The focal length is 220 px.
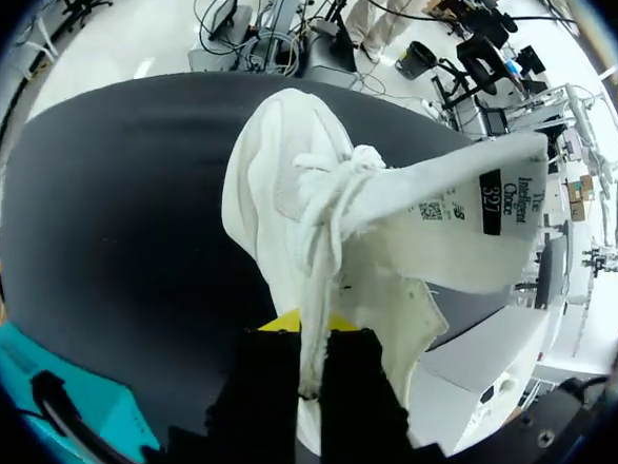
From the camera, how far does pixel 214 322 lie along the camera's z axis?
0.204 m

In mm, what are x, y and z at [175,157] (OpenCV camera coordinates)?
(-146, -81, 201)

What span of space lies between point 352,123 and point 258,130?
17.6 cm

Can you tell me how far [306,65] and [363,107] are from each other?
2.481ft

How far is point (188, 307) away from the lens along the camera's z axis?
198 millimetres

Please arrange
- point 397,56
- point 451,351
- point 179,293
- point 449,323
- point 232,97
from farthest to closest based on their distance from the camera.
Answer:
1. point 397,56
2. point 449,323
3. point 451,351
4. point 232,97
5. point 179,293

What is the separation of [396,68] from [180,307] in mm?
1973

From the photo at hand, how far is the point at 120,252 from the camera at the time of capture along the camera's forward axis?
177 millimetres

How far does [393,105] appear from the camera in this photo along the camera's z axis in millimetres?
292

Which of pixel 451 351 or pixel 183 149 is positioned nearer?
pixel 183 149

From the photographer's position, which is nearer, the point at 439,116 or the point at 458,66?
the point at 439,116

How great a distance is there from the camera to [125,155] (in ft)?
0.598

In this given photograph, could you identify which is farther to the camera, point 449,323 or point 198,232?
point 449,323

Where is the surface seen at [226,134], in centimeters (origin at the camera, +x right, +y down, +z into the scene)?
(-9.2, -10.9, 21.9)

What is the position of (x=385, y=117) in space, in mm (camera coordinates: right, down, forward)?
(114, -169, 284)

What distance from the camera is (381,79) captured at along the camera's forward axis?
4.125ft

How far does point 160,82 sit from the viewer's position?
0.195m

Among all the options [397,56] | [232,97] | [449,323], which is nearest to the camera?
[232,97]

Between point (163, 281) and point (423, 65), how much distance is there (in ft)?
6.163

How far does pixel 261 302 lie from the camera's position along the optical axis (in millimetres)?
219

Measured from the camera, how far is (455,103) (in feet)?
4.331

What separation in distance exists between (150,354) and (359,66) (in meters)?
1.748

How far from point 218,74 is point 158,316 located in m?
0.303
